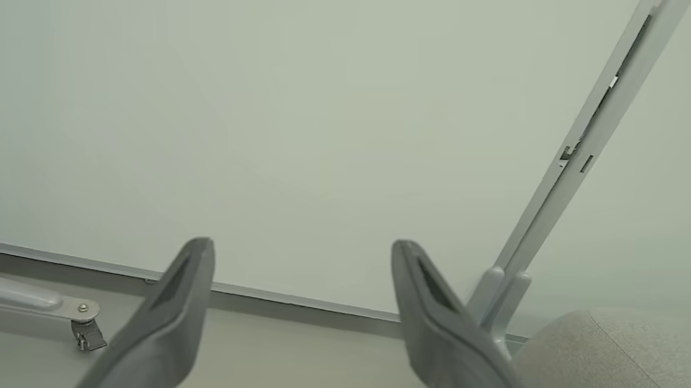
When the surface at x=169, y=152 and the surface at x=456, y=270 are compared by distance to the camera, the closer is the surface at x=169, y=152.
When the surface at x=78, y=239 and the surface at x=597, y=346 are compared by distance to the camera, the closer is the surface at x=597, y=346.
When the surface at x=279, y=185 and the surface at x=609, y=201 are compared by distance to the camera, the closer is the surface at x=279, y=185.
